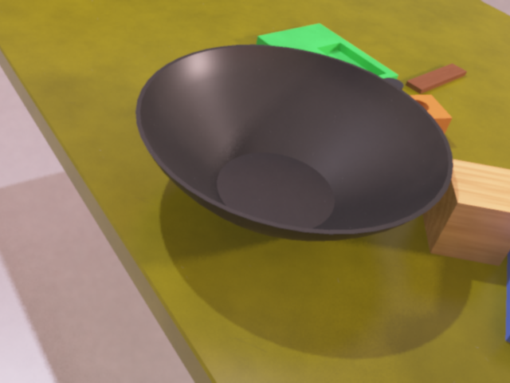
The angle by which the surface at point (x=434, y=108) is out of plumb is 90 deg.
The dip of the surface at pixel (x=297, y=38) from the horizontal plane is 0 deg.
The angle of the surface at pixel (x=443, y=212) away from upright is 0 deg.
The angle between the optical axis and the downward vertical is 50 deg.
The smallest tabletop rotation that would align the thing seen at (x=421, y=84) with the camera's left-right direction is 41 deg.
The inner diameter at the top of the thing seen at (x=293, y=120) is 9.7 inches.
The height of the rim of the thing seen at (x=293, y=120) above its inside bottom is 2.9 inches.
